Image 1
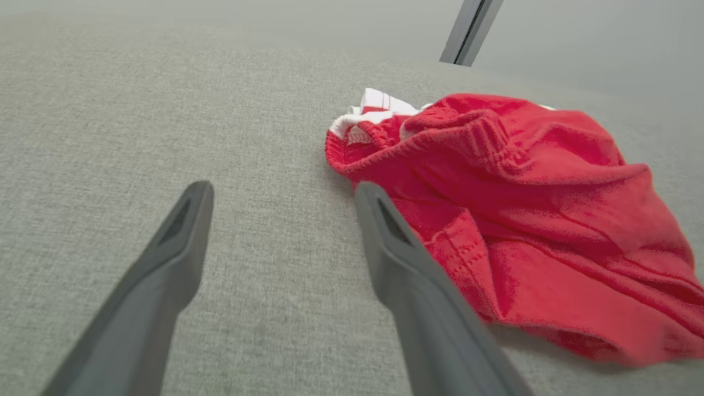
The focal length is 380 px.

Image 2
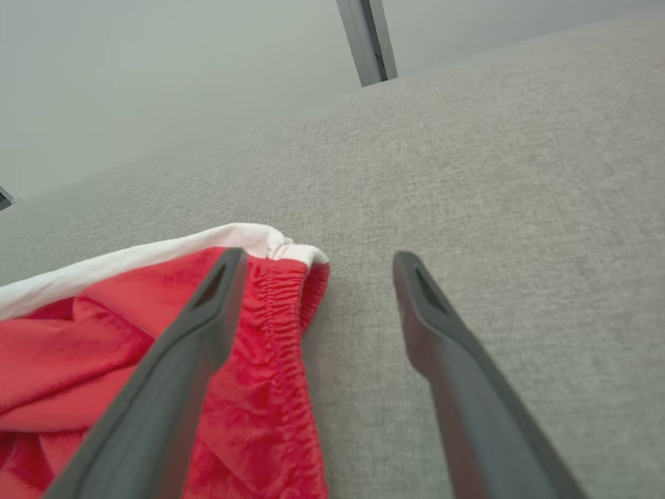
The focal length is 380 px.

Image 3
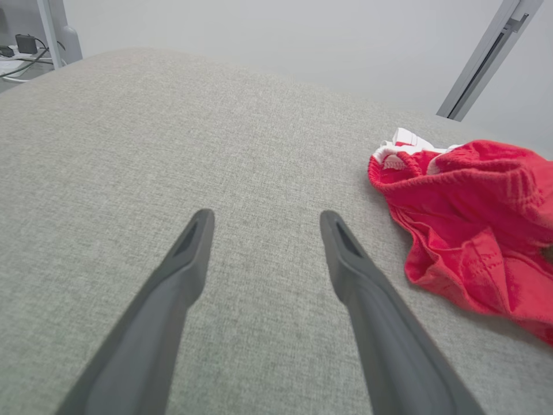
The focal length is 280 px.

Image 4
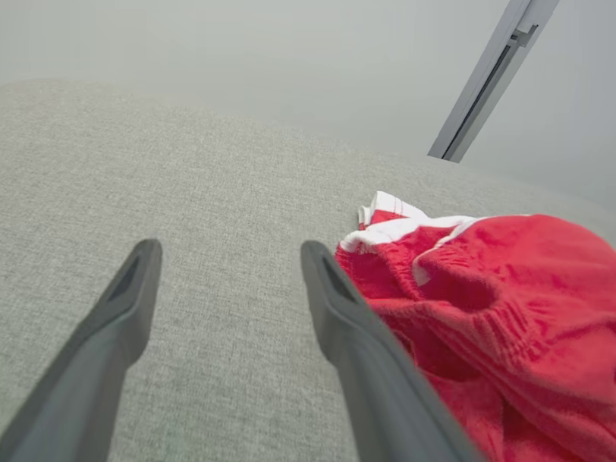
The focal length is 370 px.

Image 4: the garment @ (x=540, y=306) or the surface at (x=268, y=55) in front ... The garment @ (x=540, y=306).
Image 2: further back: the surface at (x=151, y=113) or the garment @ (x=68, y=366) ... The surface at (x=151, y=113).
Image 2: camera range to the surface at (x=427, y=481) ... 11 cm.
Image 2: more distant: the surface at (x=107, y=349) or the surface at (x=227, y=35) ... The surface at (x=227, y=35).
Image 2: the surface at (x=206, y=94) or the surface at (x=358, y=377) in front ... The surface at (x=358, y=377).
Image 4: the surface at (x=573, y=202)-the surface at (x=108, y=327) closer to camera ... The surface at (x=108, y=327).
